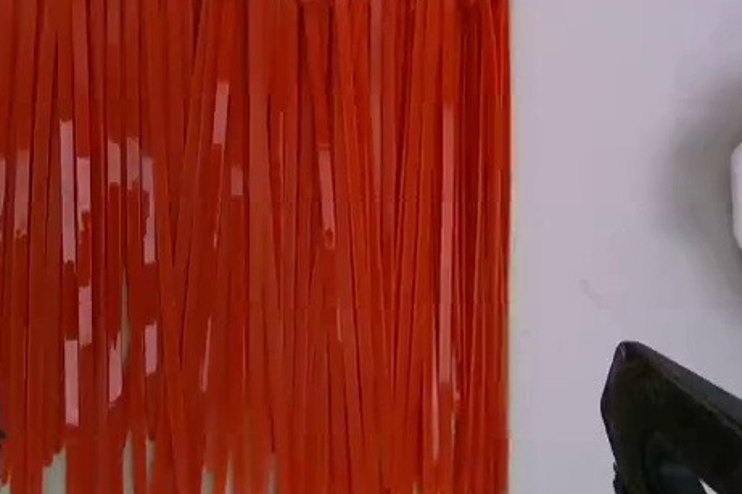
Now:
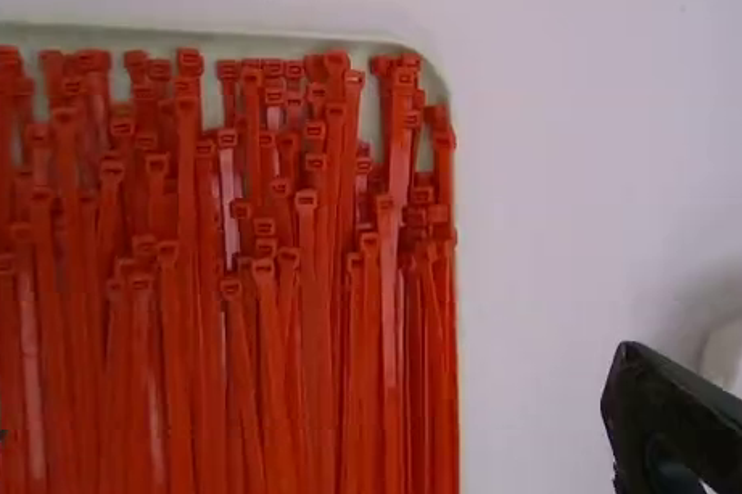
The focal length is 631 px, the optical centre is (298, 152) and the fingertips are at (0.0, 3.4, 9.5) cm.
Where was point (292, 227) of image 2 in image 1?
out of view
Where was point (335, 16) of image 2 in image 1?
out of view
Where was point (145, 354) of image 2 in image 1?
[231, 41]
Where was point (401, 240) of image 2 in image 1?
out of view
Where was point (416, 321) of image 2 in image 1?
[472, 45]
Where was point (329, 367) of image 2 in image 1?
[393, 76]
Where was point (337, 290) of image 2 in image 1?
[402, 10]
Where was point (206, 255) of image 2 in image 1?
out of view
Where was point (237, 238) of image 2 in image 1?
out of view
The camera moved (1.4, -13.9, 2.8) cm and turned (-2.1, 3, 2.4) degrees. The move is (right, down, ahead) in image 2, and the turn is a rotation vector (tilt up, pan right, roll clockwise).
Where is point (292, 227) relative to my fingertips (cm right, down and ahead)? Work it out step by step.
In image 1: out of view, so can't triangulate
Depth ≈ 26.8 cm
Right of the camera = (x - centre x) · depth / focal length = (292 - 298) · 26.8 / 631 = -0.3 cm
Down from the camera = (y - centre y) · depth / focal length = (227 - 152) · 26.8 / 631 = 3.2 cm
From the fingertips = (right, down, depth) - fingertips = (-0.3, 3.2, 26.8) - (0.0, 3.4, 9.5) = (-0.3, -0.2, 17.3) cm
Between the fingers? no
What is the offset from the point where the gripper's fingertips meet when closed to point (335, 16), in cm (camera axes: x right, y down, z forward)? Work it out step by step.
In image 1: out of view, so can't triangulate
Depth ≈ 29.4 cm
Right of the camera = (x - centre x) · depth / focal length = (335 - 298) · 29.4 / 631 = 1.7 cm
Down from the camera = (y - centre y) · depth / focal length = (16 - 152) · 29.4 / 631 = -6.3 cm
From the fingertips = (right, down, depth) - fingertips = (1.7, -6.3, 29.4) - (0.0, 3.4, 9.5) = (1.7, -9.7, 19.9) cm
Between the fingers? no
